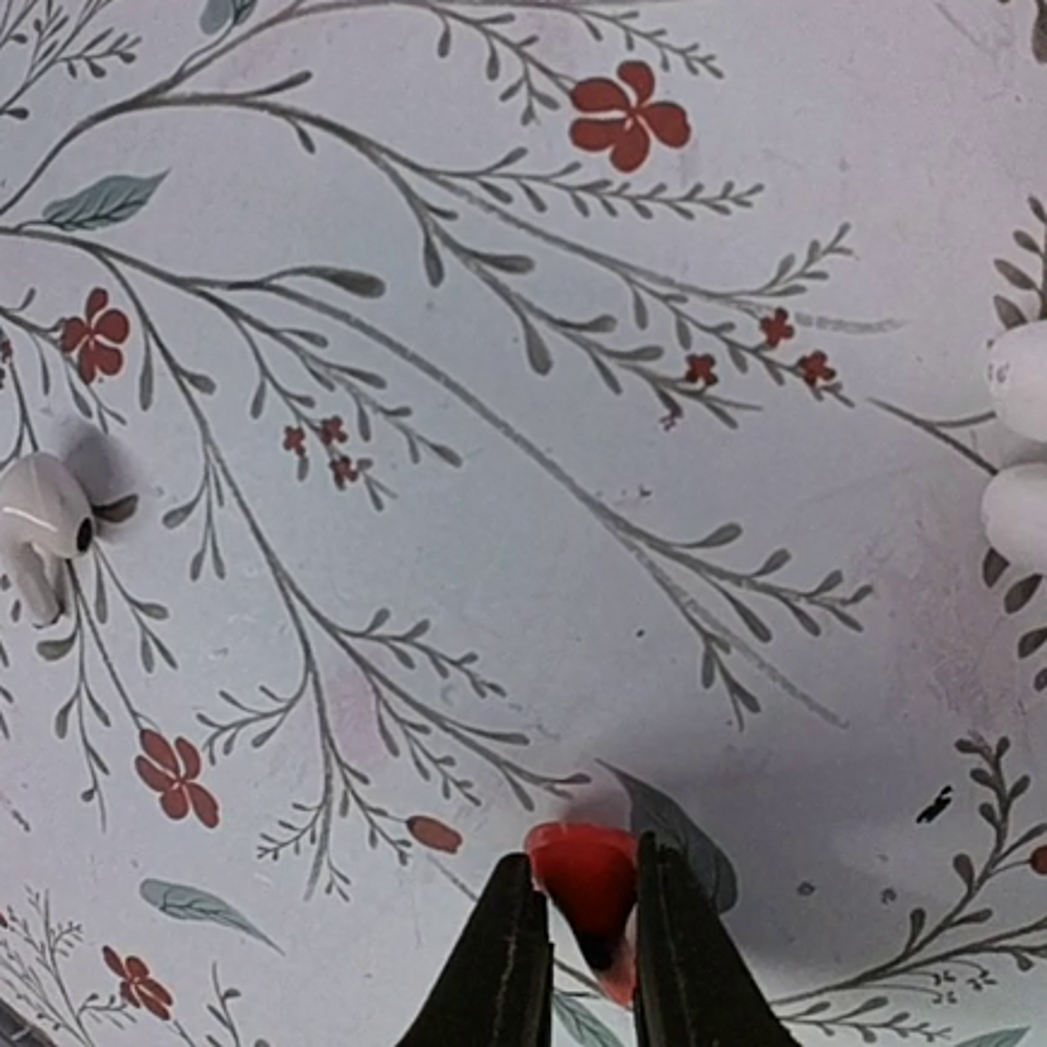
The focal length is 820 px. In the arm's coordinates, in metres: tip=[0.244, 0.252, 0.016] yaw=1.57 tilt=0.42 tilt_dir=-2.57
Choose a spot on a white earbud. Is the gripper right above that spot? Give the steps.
White earbud: at (42, 516)
Where the gripper would land: (604, 844)
Offset right in the picture ≈ -0.083 m
Offset up in the picture ≈ 0.045 m
Picture right, in the arm's axes = (cos(yaw), sin(yaw)) = (cos(1.57), sin(1.57)) = (0.001, 1.000)
Picture up, in the arm's axes = (-sin(yaw), cos(yaw)) = (-1.000, 0.001)
Move = offset right × picture right + offset up × picture up = -0.083 × (0.001, 1.000) + 0.045 × (-1.000, 0.001) = (-0.045, -0.083) m
Goal = tip + move = (0.244, 0.252) + (-0.045, -0.083) = (0.199, 0.169) m
Length of the move = √((-0.045)² + (-0.083)²) = 0.094 m
Lined up (within 0.02 m)? 0.094 ≥ 0.02, so no
